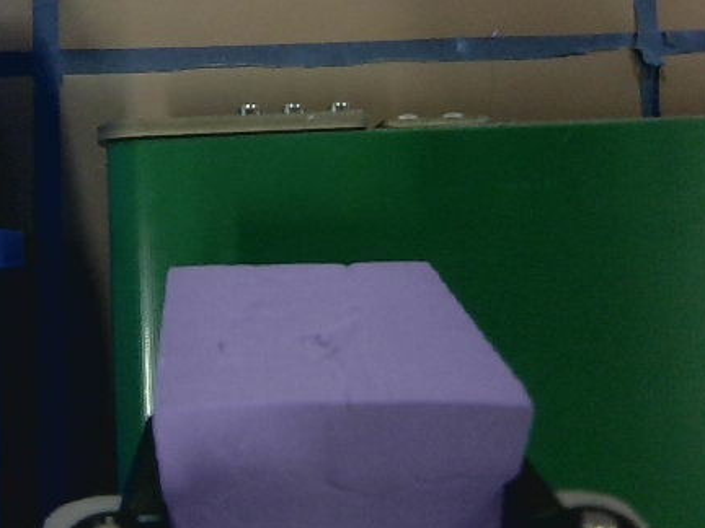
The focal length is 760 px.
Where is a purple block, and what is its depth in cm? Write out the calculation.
Position in the image: (341, 421)
Edges: (155, 417), (531, 417)
Size in the image = 531 - 155 = 376 px
Physical size ≈ 6.2 cm
Depth = focal length × physical size / size in the image = 760 × 6.2 / 376 = 12.5 cm
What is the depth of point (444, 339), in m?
0.142
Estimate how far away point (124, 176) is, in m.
0.226
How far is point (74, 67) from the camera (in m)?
0.295
